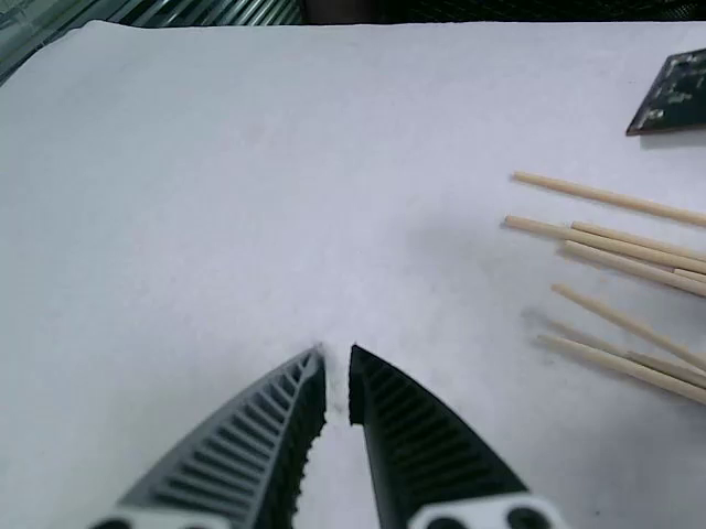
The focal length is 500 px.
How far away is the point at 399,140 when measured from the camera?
336 millimetres

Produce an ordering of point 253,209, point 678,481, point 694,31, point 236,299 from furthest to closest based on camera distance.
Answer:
point 694,31 > point 253,209 > point 236,299 > point 678,481

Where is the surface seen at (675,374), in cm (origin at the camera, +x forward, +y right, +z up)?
(21.3, 13.7, -4.6)

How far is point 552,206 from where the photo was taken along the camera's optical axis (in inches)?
11.06

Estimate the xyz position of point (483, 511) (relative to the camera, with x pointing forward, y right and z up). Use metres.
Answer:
(0.077, 0.020, -0.038)

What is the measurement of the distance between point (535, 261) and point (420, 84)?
0.180 m

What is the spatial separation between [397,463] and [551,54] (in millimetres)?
368

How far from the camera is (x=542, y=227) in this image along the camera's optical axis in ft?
0.889

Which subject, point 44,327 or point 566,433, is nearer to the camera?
point 566,433

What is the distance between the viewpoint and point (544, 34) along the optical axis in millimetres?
390

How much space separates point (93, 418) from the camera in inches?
9.44

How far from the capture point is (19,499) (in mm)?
219

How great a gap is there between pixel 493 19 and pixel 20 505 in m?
0.789

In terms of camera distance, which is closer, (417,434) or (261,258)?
(417,434)

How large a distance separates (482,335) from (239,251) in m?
0.146

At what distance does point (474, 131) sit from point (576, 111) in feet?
0.218

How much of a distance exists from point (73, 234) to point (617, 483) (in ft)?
1.074

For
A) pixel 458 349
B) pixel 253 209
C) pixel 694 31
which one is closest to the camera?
pixel 458 349

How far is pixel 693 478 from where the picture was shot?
0.616 feet

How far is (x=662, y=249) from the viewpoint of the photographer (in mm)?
251

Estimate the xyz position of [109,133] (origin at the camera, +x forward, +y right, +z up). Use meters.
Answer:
(0.389, -0.190, 0.102)

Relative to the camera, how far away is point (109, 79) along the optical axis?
442 millimetres
